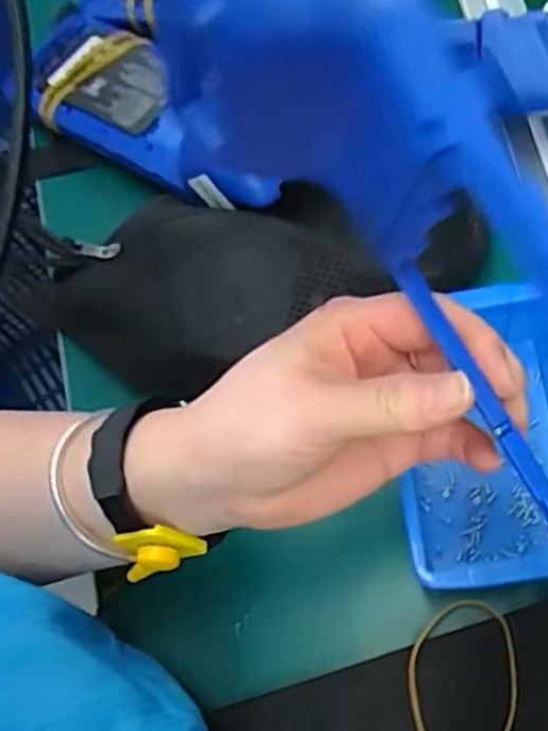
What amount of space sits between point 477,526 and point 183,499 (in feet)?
0.564

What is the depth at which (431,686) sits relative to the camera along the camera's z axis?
0.333 m

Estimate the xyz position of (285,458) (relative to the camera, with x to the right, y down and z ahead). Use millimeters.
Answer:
(5, 33, 241)

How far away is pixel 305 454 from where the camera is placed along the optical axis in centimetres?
23.9

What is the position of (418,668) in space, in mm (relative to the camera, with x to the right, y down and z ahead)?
(74, 157, 339)

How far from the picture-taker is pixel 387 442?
10.54 inches

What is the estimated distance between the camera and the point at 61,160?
0.519 m

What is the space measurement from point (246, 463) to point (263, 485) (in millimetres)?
11

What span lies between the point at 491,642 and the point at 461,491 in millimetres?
82

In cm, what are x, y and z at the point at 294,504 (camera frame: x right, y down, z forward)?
(0.8, 5.4, 26.7)

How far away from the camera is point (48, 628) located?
0.963ft

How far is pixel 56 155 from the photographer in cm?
52.0

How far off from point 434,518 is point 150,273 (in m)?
0.200

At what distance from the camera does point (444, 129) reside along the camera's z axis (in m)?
0.164

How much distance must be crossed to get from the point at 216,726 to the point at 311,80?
302 mm

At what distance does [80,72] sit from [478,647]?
421mm

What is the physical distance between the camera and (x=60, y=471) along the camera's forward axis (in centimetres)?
29.5

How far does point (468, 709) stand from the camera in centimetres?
32.3
